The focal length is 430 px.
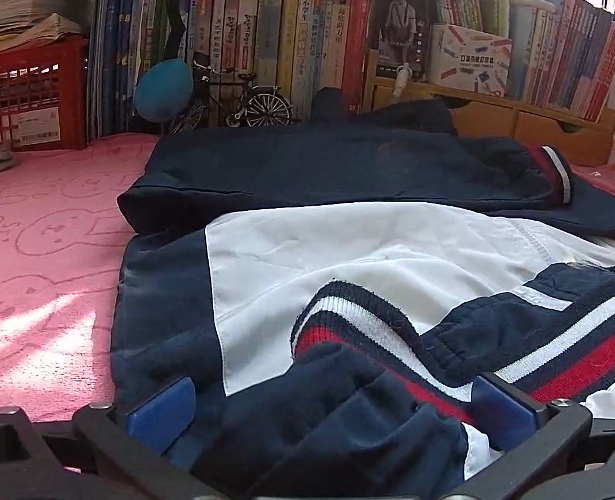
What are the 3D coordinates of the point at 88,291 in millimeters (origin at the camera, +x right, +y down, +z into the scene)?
(-116, 20, 206)

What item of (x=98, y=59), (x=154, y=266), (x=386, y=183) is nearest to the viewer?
(x=154, y=266)

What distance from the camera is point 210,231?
0.757 feet

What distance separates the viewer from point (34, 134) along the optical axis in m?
0.43

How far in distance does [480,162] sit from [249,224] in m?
0.28

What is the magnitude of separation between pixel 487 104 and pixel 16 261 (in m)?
0.61

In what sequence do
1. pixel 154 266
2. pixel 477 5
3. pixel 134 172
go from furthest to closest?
pixel 477 5 → pixel 134 172 → pixel 154 266

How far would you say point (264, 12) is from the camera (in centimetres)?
50.7

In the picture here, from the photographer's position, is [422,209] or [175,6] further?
[175,6]

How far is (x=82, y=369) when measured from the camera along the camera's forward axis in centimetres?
15.6

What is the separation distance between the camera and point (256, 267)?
215mm

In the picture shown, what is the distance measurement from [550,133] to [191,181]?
0.59 meters

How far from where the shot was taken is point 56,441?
7.4cm

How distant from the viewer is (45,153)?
0.43 metres

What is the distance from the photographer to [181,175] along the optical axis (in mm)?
306

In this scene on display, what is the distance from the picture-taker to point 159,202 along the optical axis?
244mm

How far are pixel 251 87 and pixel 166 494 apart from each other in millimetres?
528

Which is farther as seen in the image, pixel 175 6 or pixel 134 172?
pixel 175 6

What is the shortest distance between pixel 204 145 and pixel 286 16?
0.869 ft

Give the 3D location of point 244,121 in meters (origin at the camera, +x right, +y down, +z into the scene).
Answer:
(-0.079, -0.160, 0.517)

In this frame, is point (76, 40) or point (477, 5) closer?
point (76, 40)

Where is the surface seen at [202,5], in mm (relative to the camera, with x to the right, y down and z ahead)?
(-135, -308, 467)

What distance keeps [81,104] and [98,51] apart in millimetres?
67
